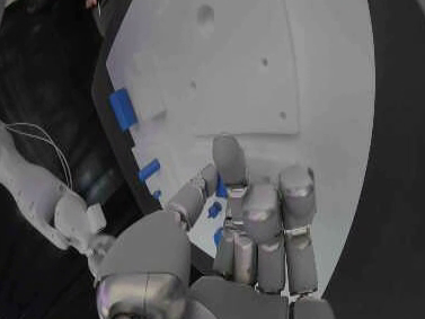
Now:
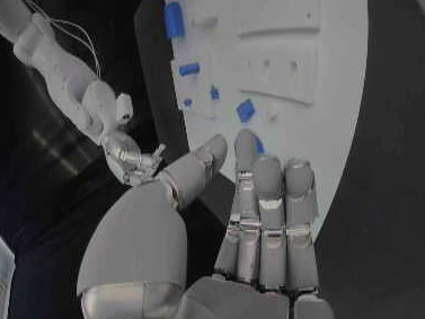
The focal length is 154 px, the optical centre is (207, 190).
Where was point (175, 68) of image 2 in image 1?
[137, 158]
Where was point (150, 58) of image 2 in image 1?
[113, 137]
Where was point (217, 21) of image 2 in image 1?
[166, 115]
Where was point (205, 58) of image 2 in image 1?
[164, 155]
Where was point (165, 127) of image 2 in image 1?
[143, 203]
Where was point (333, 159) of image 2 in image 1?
[323, 262]
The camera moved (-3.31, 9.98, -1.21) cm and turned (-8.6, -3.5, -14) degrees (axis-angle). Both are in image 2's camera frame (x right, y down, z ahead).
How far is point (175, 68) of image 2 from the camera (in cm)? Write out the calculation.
In image 1: (137, 158)
Lens distortion: too large to triangulate
Estimated depth ≈ 32.1 cm
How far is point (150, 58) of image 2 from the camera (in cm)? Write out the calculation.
In image 1: (113, 137)
Lens distortion: too large to triangulate
Estimated depth ≈ 44.4 cm
